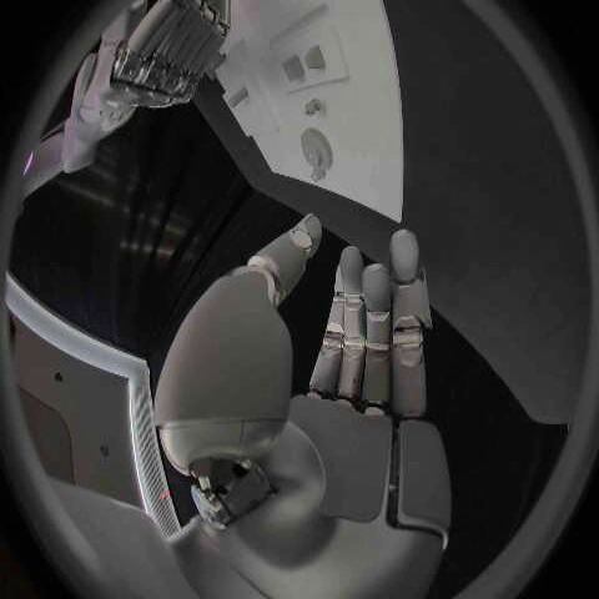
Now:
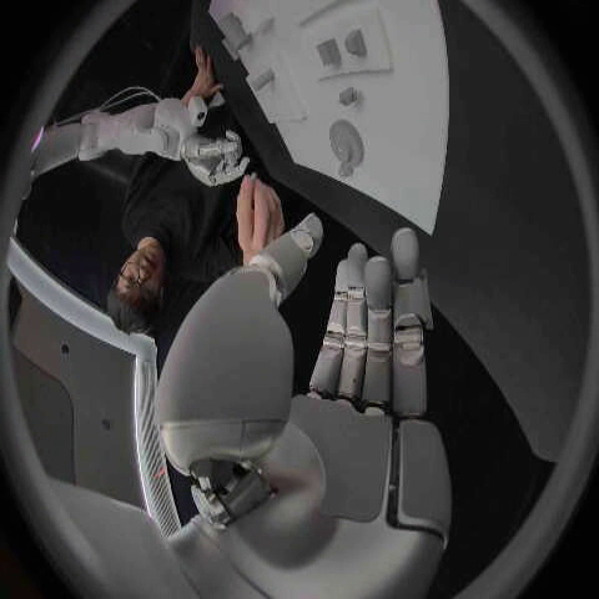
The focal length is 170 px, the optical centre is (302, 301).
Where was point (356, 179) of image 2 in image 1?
[328, 181]
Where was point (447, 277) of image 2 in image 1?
[422, 262]
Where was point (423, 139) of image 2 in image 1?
[382, 136]
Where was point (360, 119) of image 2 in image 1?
[325, 125]
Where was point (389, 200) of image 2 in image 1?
[360, 197]
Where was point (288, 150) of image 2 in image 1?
[266, 160]
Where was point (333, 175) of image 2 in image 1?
[308, 180]
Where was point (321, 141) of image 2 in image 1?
[294, 150]
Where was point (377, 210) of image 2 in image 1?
[351, 208]
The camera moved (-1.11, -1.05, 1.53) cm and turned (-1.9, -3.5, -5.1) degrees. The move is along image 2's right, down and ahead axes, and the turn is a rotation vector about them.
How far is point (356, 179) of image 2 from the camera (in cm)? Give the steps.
In image 1: (328, 181)
Lens distortion: too large to triangulate
Estimated depth ≈ 25.2 cm
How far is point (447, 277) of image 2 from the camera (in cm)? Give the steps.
In image 1: (422, 262)
Lens distortion: too large to triangulate
Estimated depth ≈ 20.9 cm
